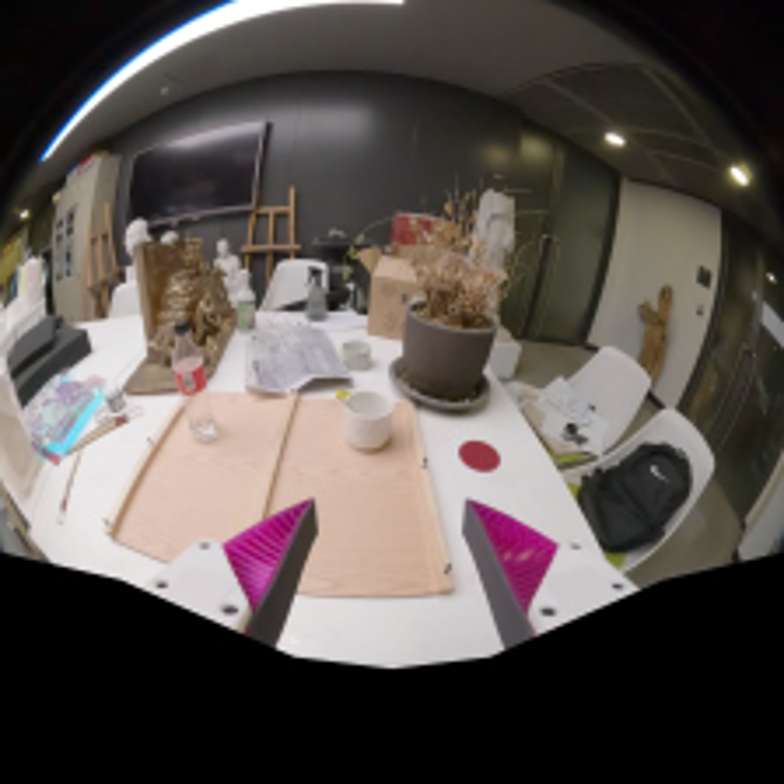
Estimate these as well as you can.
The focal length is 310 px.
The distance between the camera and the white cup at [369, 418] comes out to 0.521 m.
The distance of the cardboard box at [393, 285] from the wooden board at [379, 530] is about 0.758 m.
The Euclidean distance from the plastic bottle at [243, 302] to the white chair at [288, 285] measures 1.094 m.
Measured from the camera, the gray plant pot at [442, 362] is 0.667 m away.
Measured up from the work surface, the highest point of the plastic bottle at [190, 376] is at 0.232 m.
